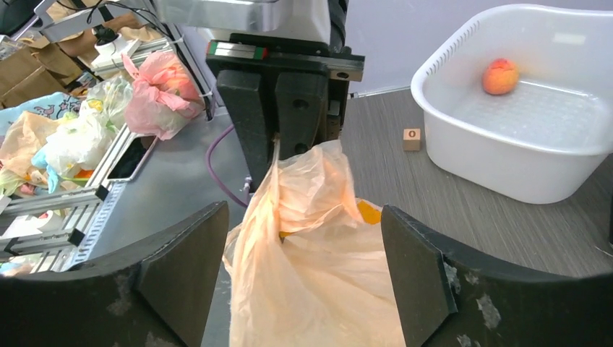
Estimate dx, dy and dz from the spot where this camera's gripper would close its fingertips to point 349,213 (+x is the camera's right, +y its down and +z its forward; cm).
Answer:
(2.6, 0.5, 2.8)

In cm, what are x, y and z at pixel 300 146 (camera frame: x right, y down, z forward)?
(-0.4, -1.6, 17.4)

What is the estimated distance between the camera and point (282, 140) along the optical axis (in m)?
0.172

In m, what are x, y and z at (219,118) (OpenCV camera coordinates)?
(-0.232, -0.147, 0.815)

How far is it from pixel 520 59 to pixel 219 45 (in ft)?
2.184

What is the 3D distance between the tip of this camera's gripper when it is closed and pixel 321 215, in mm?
25

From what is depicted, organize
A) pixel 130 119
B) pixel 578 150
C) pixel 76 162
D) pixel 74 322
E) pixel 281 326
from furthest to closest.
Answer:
pixel 76 162 > pixel 130 119 > pixel 578 150 > pixel 281 326 > pixel 74 322

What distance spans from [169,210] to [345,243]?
0.543 metres

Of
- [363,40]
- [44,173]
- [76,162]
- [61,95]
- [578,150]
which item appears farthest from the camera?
[61,95]

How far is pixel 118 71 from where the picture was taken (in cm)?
114.9

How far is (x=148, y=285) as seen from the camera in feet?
0.257

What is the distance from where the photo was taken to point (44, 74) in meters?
2.447

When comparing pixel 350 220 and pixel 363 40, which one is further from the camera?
pixel 363 40

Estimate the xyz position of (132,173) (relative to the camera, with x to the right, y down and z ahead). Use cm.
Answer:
(-41.7, -0.3, 73.8)

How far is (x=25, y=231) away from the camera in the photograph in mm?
700

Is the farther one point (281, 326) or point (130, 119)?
point (130, 119)

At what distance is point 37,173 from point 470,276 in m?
1.417

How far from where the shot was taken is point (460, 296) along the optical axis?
7.3 centimetres

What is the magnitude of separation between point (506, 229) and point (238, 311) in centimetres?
43.4

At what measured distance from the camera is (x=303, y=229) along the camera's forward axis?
0.576ft

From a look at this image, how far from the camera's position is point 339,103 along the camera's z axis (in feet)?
0.641

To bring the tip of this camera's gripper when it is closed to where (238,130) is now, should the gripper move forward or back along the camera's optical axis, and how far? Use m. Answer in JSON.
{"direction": "forward", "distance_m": 0.023}

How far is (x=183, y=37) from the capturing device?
0.716 m

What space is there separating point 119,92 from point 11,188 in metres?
0.502

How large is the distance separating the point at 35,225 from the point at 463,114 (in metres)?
0.963

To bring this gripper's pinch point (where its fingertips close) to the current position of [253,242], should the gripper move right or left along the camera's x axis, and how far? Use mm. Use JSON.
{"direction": "left", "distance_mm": 28}
